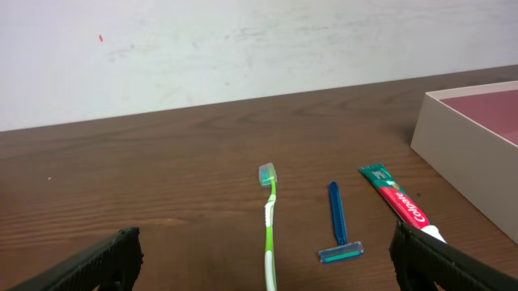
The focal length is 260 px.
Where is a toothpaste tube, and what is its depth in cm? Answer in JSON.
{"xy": [375, 172], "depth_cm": 35.1}
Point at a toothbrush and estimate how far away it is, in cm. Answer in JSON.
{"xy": [267, 170], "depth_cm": 37.4}
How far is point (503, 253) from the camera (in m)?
0.26
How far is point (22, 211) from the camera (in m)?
0.36
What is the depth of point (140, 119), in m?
0.58
